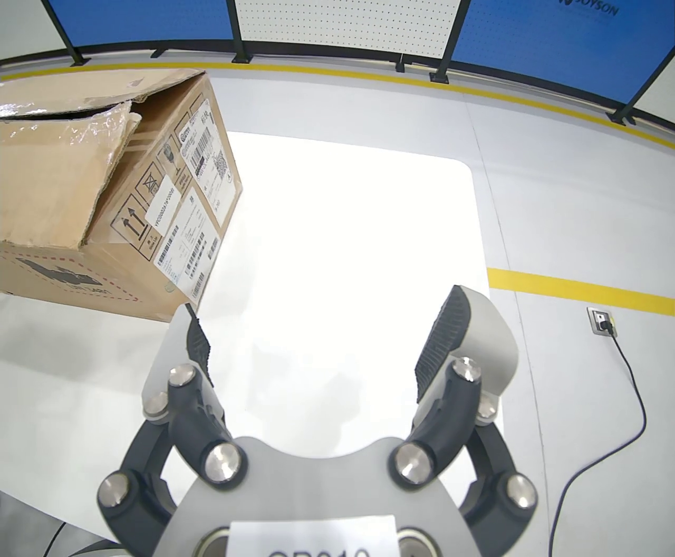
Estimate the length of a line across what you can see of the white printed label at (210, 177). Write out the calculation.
Real size ≈ 13.5 cm
Edge pixels: (191, 116), (223, 219)
Size in the image = √((223 − 191)² + (219 − 116)²) = 108 px
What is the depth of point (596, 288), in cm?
105.6
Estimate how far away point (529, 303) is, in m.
1.001
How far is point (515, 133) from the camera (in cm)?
158.5
